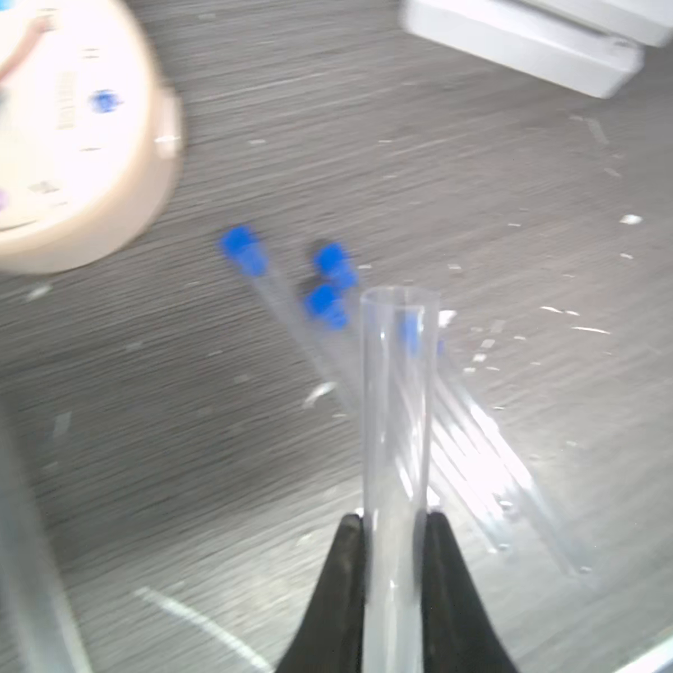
Along the gripper's own axes, the blue stopper located at [240, 244] is offset from the fingertips by 68 mm to the left, 40 mm up and 114 mm forward.
To line the gripper up with the clock, it should move 138 mm to the left and 91 mm up.
The left/right displacement of the test tube located at [393, 564] relative to the tool tip is 3 mm to the right.
Along the gripper's pointing direction, the clock lies ahead of the fingertips by 96 mm.
